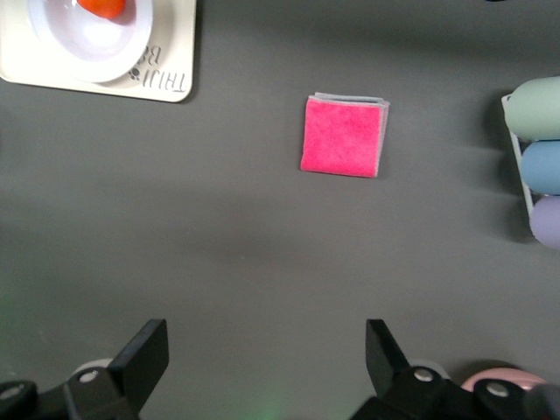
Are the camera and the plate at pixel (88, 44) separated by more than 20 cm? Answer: yes
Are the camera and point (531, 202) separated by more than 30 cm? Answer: yes
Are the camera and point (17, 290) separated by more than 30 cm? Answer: yes
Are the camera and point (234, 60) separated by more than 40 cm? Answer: yes
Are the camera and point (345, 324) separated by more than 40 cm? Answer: yes
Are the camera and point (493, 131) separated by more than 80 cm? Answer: no
